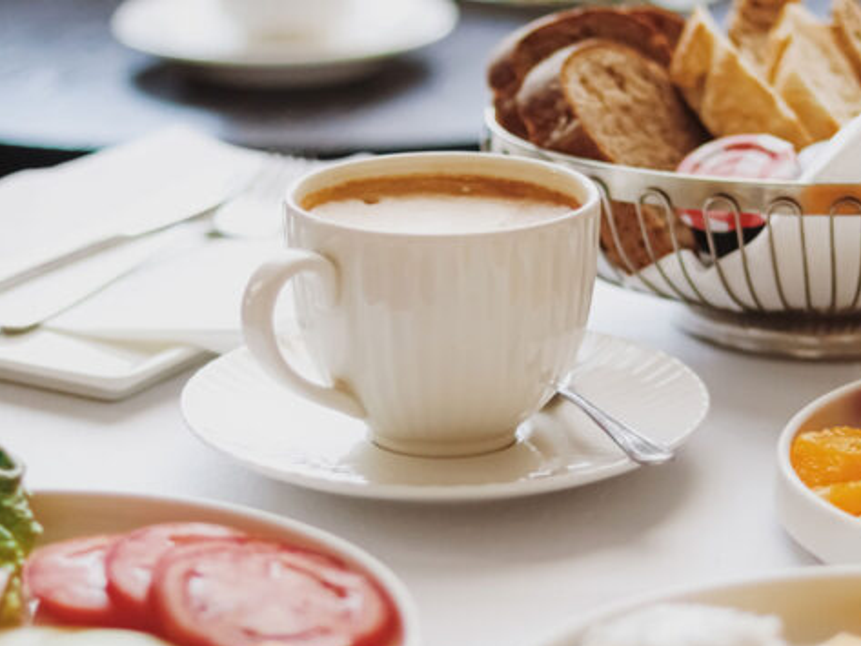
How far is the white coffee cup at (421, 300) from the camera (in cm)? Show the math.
Edge pixels: (241, 305), (591, 305)
Actual size ≈ 9.8 cm
Apparent size = 591 - 241 = 350 px
Focal length ≈ 2820 px
Depth = focal length · actual size / apparent size = 2820 · 9.8 / 350 = 79.0 cm
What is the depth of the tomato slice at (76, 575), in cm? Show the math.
Edge pixels: (22, 579), (107, 579)
Actual size ≈ 2.2 cm
Apparent size = 107 - 22 = 85 px
Depth = focal length · actual size / apparent size = 2820 · 2.2 / 85 = 73.0 cm
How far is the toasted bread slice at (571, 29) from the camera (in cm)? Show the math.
Edge pixels: (494, 109), (682, 17)
Actual size ≈ 7.5 cm
Apparent size = √((682 - 494)² + (109 - 17)²) = 209 px
Depth = focal length · actual size / apparent size = 2820 · 7.5 / 209 = 101.2 cm
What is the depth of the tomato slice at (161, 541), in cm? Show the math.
Edge pixels: (117, 618), (230, 527)
Actual size ≈ 3.7 cm
Apparent size = √((230 - 117)² + (618 - 527)²) = 145 px
Depth = focal length · actual size / apparent size = 2820 · 3.7 / 145 = 72.0 cm
